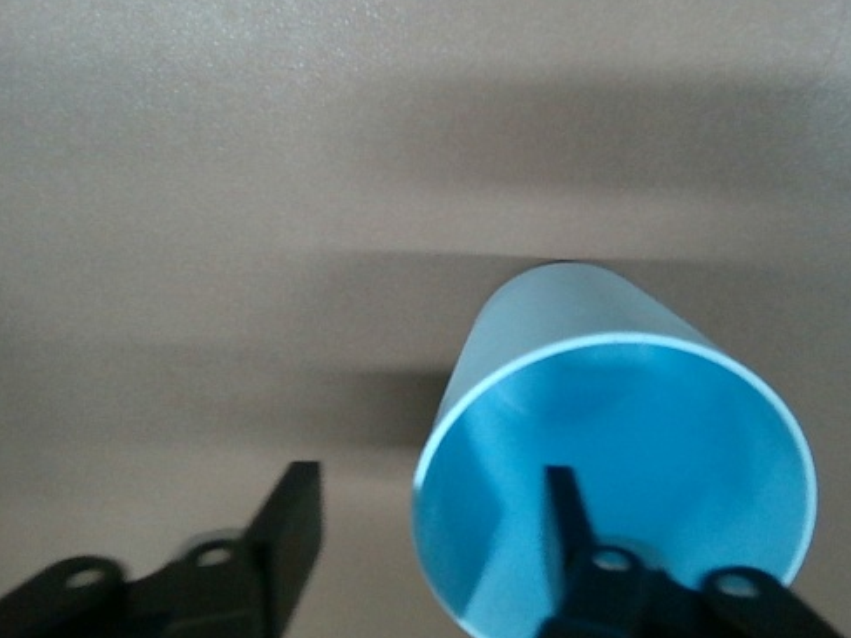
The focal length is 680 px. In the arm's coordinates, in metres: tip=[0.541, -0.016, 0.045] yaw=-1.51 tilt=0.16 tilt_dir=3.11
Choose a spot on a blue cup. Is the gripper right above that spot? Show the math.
Blue cup: pixel (578, 373)
Spot straight below the gripper: (442, 421)
Offset right in the picture ~ 0.043 m
Offset up in the picture ~ 0.016 m
Picture right, in the arm's axes = (cos(yaw), sin(yaw)) = (cos(-1.51), sin(-1.51)) = (0.061, -0.998)
Picture up, in the arm's axes = (-sin(yaw), cos(yaw)) = (0.998, 0.061)
Move = offset right * picture right + offset up * picture up = 0.043 * (0.061, -0.998) + 0.016 * (0.998, 0.061) = (0.019, -0.042) m
New position = tip + move = (0.541, -0.016) + (0.019, -0.042) = (0.560, -0.058) m
Length of the move = sqrt(0.019**2 + (-0.042)**2) = 0.046 m
Lined up (within 0.02 m)? 0.046 >= 0.02, so no
